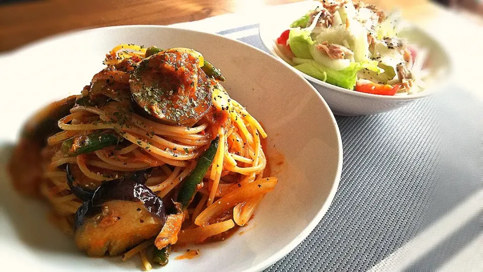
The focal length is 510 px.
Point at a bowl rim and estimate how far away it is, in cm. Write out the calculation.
Location: (364, 94)
Opposite edges: (268, 51), (450, 78)
Size in the image = √((450 - 268)² + (78 - 51)²) = 184 px
Real size ≈ 14.0 cm
Distance = focal length · real size / size in the image = 510 · 14.0 / 184 = 38.8 cm
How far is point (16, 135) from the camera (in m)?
0.279
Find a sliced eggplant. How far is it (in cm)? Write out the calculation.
Location: (118, 216)
Opposite edges: (75, 243), (156, 195)
Size in the image = √((156 - 75)² + (243 - 195)²) = 94 px
Real size ≈ 5.1 cm
Distance = focal length · real size / size in the image = 510 · 5.1 / 94 = 27.7 cm
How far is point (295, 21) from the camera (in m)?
0.507
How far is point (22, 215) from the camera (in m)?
0.261
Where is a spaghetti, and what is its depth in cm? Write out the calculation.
Location: (155, 145)
Opposite edges: (10, 167), (261, 145)
Size in the image = √((261 - 10)² + (167 - 145)²) = 252 px
Real size ≈ 15.8 cm
Distance = focal length · real size / size in the image = 510 · 15.8 / 252 = 32.0 cm
